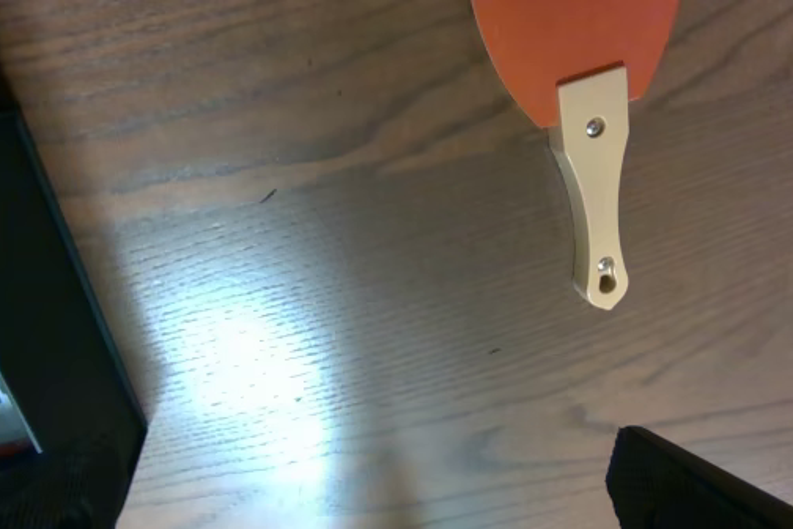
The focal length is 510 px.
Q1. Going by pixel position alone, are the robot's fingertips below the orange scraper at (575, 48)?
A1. yes

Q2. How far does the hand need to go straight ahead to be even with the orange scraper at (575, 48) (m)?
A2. 0.182 meters

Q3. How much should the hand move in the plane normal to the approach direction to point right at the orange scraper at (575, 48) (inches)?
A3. 3.7 inches right, 2.8 inches up

